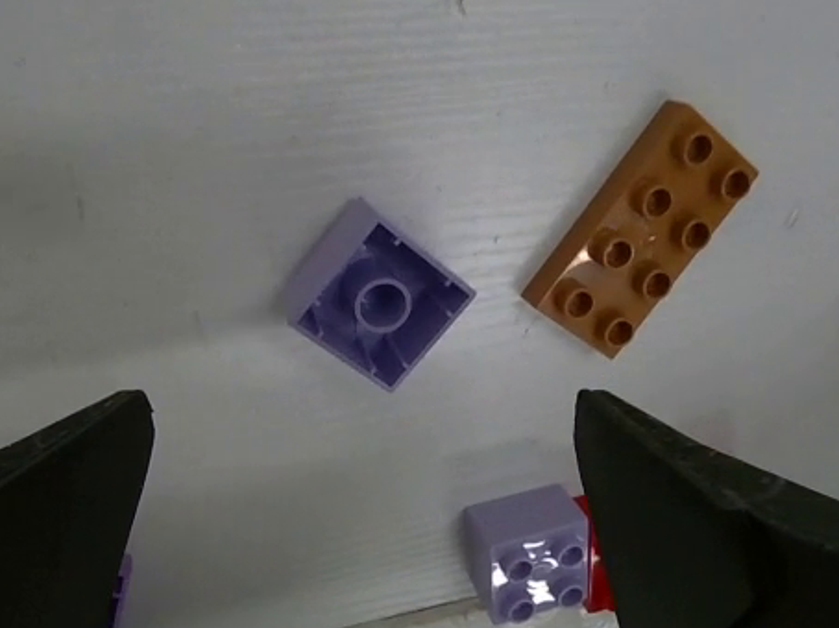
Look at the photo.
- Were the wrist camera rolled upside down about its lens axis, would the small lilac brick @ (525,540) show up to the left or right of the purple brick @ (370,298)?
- left
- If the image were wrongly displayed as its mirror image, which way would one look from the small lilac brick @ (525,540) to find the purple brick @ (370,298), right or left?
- right
